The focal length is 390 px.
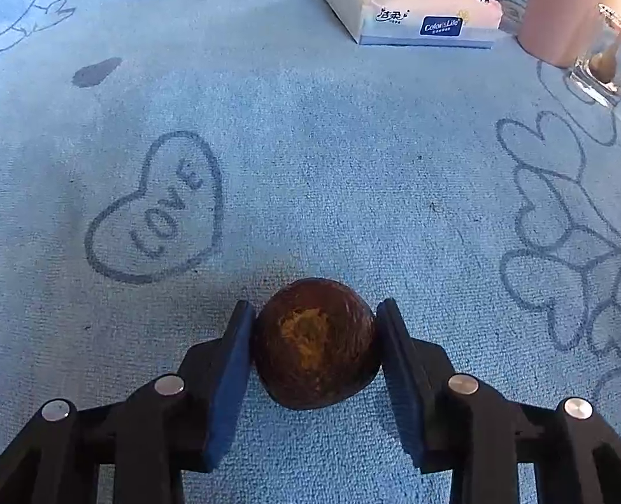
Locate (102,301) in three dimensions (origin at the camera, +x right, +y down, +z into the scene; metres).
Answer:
(-0.079, 0.021, 0.133)

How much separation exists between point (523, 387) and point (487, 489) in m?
0.10

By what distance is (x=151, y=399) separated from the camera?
0.240 feet

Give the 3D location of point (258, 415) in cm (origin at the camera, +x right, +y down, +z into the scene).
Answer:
(-1.7, 5.4, 12.0)

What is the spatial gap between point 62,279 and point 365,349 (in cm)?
11.9

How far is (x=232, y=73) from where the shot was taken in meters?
0.21

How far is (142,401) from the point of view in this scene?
72mm

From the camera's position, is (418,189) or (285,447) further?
(418,189)

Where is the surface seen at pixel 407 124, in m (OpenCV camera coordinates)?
(0.053, -0.068, 0.199)

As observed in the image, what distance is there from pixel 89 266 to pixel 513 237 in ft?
0.61

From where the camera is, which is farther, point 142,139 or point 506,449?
point 142,139

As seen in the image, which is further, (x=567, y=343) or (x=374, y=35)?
(x=374, y=35)

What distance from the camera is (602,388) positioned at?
12.8 cm

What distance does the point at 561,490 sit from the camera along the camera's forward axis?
0.05 m

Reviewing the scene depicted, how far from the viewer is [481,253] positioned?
16.1 centimetres

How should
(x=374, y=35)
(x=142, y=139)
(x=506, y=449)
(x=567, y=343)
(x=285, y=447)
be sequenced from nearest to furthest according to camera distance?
(x=506, y=449), (x=285, y=447), (x=567, y=343), (x=142, y=139), (x=374, y=35)

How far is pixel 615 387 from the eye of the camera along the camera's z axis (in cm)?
12.8

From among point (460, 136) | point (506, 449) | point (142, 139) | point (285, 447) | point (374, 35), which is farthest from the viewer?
point (374, 35)

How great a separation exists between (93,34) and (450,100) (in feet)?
0.86

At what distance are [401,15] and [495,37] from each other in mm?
97

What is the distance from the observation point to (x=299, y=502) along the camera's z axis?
10.6 cm

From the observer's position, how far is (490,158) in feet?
0.63

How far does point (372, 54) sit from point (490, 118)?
0.09 meters
